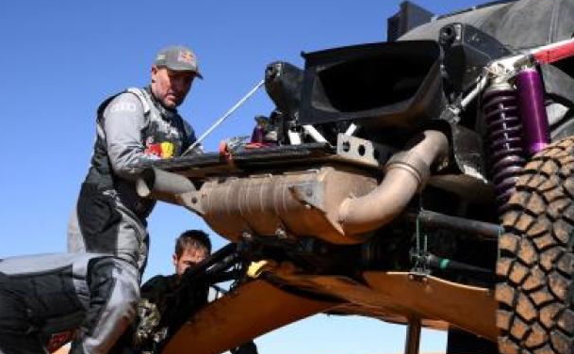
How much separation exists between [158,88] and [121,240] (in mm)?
984

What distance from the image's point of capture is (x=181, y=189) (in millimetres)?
4295

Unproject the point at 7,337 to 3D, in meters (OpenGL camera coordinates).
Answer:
(-1.23, -0.71, -4.25)

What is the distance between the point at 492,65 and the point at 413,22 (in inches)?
72.3

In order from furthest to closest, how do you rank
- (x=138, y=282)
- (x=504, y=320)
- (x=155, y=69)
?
1. (x=155, y=69)
2. (x=138, y=282)
3. (x=504, y=320)

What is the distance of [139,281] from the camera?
5.21 metres

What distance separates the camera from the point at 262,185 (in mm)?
3964

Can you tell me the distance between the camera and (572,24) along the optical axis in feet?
16.0

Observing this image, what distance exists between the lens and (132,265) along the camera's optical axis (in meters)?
4.88

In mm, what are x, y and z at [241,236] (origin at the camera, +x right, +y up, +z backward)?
(-200, -269, -4189)

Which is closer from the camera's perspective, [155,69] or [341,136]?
[341,136]

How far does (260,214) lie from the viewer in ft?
13.0

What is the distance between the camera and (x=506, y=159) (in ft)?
12.8

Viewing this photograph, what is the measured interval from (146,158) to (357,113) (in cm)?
115

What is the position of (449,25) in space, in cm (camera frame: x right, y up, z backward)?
(73, 68, -409)

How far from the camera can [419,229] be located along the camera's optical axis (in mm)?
4004

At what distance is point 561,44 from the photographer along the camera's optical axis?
4.34 metres

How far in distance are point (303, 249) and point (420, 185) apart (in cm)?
67

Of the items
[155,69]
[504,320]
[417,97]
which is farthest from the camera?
[155,69]

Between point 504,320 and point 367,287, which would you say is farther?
point 367,287

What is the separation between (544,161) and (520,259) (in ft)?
1.51

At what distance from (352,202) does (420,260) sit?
41 cm

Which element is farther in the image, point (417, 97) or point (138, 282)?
point (138, 282)
